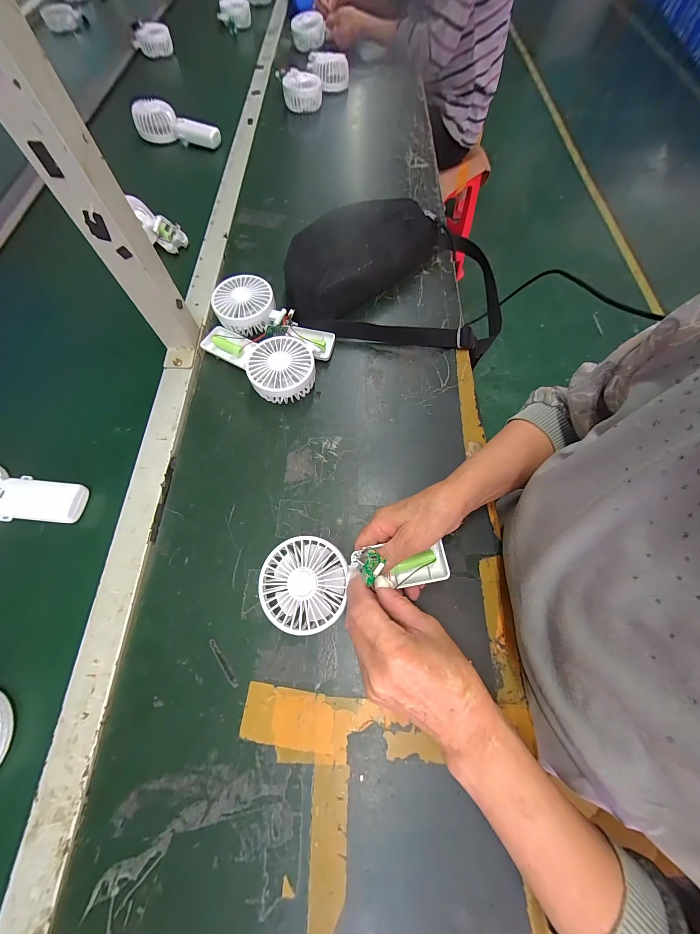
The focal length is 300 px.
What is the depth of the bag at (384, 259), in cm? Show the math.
Opposite edges: (283, 264), (501, 311)
True size ≈ 35.0 cm
Apparent size = √((501 − 283)² + (311 − 264)²) = 223 px
Distance from the camera = focal length × true size ÷ apparent size = 300 × 35.0 ÷ 223 = 47.1 cm
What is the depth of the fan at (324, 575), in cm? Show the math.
Opposite edges: (264, 615), (442, 541)
True size ≈ 18.5 cm
Apparent size = √((442 − 264)² + (615 − 541)²) = 193 px
Distance from the camera = focal length × true size ÷ apparent size = 300 × 18.5 ÷ 193 = 28.8 cm
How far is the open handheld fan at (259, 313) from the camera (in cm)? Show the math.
Opposite edges: (215, 343), (334, 343)
True size ≈ 17.3 cm
Apparent size = 334 − 215 = 119 px
Distance from the camera = focal length × true size ÷ apparent size = 300 × 17.3 ÷ 119 = 43.6 cm
